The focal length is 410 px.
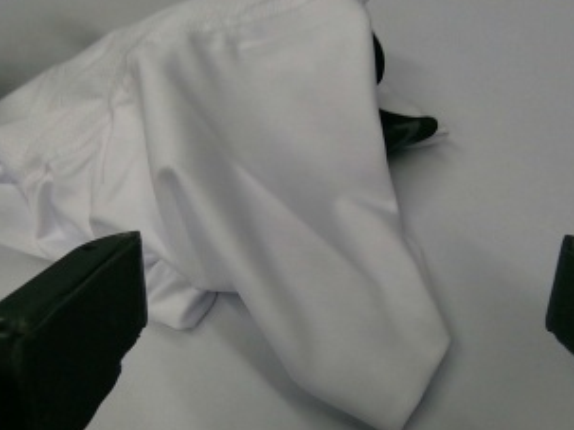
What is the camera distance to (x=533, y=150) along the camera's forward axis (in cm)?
19.0

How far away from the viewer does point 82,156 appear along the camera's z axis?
0.180 m

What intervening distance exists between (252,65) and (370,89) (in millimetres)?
49

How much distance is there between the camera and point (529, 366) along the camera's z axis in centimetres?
13.3

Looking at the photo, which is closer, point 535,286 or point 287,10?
point 535,286

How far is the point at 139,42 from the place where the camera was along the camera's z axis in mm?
175

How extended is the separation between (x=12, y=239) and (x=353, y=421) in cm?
16.6

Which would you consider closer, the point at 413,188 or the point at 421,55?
the point at 413,188

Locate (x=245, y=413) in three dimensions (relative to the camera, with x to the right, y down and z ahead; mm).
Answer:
(-14, 67, 139)

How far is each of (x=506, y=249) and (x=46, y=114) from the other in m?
0.217

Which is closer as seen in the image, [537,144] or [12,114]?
[537,144]

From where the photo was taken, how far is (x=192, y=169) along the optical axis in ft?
0.456

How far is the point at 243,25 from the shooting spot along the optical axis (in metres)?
0.172

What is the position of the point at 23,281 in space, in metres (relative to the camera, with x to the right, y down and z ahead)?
(-0.118, 0.030, 0.189)

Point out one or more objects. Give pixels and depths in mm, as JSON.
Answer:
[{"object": "garment", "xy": [264, 177], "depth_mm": 158}]

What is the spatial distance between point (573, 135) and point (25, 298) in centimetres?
22.5

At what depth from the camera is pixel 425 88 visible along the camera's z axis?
230mm

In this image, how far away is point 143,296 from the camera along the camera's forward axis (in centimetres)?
8.7
